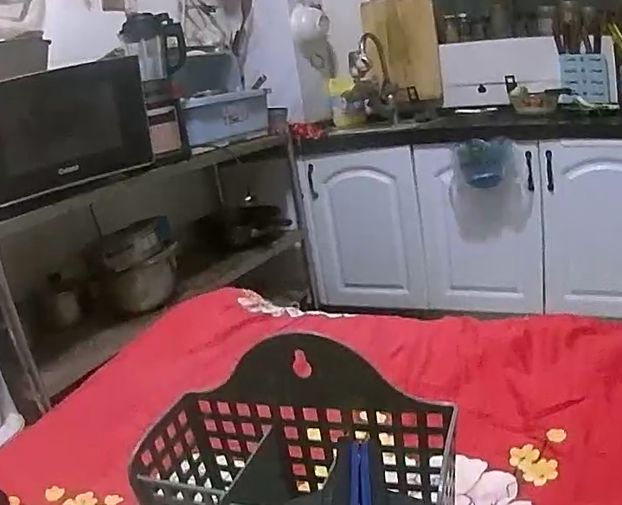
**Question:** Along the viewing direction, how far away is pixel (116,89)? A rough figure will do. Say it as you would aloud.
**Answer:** One hundred nine centimetres.

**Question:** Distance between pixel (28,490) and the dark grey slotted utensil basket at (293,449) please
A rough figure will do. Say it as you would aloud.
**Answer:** Thirty-one centimetres.

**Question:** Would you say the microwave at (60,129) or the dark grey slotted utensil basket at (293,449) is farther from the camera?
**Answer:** The microwave.

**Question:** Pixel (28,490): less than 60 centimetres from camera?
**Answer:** Yes.

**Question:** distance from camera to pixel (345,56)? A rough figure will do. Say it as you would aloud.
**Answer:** Two hundred twenty-nine centimetres.

